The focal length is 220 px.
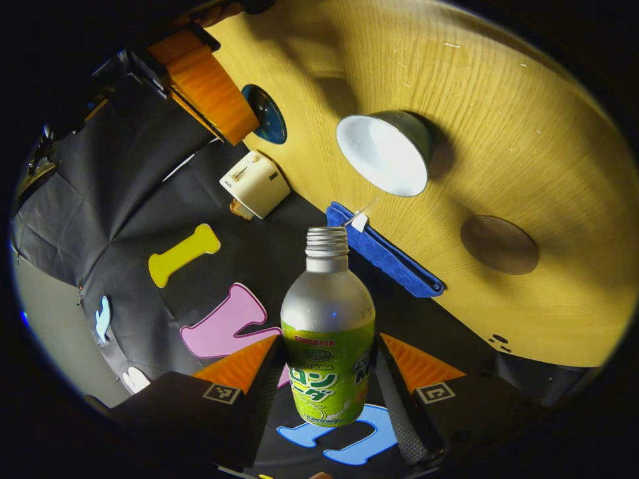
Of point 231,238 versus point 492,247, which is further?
point 231,238

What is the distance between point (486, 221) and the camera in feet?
0.487

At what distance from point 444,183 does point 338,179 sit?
222 millimetres

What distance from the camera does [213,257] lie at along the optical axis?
641mm

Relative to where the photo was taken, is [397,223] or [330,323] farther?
[397,223]

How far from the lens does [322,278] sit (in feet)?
0.371

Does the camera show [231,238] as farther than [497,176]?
Yes

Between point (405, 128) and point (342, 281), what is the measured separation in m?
0.109

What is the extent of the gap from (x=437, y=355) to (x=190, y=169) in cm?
120.9

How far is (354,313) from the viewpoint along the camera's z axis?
104mm

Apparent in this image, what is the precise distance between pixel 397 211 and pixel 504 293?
21.5 cm

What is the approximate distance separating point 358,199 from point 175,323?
0.716 metres

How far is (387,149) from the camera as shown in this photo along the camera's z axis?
0.422 feet

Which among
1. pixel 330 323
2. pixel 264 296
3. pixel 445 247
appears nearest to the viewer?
pixel 330 323

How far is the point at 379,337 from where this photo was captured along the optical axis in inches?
4.83

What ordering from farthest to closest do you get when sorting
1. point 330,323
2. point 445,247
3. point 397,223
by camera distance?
point 397,223 → point 445,247 → point 330,323

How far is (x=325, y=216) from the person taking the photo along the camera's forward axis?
26.10 inches

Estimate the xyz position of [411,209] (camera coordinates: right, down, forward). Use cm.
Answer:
(11.8, -4.5, 25.5)

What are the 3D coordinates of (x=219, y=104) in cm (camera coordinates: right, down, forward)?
(-6.1, -9.1, 9.3)

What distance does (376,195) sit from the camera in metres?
0.307

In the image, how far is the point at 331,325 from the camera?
100 mm

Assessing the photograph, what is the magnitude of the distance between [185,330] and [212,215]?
0.467 meters

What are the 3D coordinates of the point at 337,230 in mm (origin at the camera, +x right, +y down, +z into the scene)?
(10, -6, 118)
